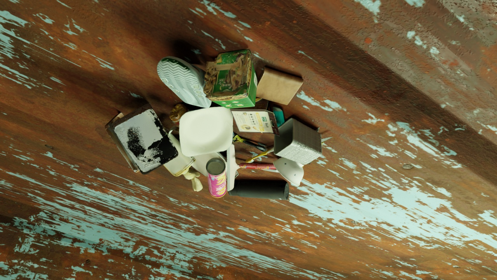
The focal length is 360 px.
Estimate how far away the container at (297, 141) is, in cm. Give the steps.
Opposite edges: (274, 141), (321, 141)
Physical size across the line of sight ≈ 13.7 cm
Apparent size = 321 − 274 = 47 px
Distance from the camera = focal length × physical size ÷ apparent size = 360 × 13.7 ÷ 47 = 104.9 cm
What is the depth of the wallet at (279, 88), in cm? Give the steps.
Opposite edges: (259, 81), (296, 93)
Physical size across the line of sight ≈ 9.9 cm
Apparent size = √((296 − 259)² + (93 − 81)²) = 39 px
Distance from the camera = focal length × physical size ÷ apparent size = 360 × 9.9 ÷ 39 = 91.4 cm
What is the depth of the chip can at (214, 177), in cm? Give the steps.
Opposite edges: (214, 157), (219, 197)
Physical size across the line of sight ≈ 14.9 cm
Apparent size = √((219 − 214)² + (197 − 157)²) = 40 px
Distance from the camera = focal length × physical size ÷ apparent size = 360 × 14.9 ÷ 40 = 134.1 cm
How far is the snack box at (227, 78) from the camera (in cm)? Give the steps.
Opposite edges: (231, 51), (231, 108)
Physical size across the line of sight ≈ 13.9 cm
Apparent size = 108 − 51 = 57 px
Distance from the camera = focal length × physical size ÷ apparent size = 360 × 13.9 ÷ 57 = 87.8 cm
